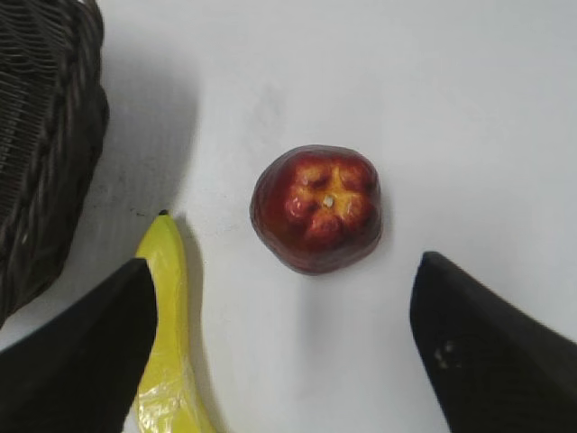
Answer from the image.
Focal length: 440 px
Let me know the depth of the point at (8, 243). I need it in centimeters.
Looks like 16.6 centimeters.
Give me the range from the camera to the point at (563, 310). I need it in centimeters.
The camera is 25.8 centimeters from the point at (563, 310).
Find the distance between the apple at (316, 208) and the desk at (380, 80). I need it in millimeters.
Somewhere around 114 millimeters.
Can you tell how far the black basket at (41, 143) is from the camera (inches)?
Around 6.6 inches.
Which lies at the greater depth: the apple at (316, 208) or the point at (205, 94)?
I'd go with the point at (205, 94).
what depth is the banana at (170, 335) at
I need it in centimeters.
Roughly 23.3 centimeters.
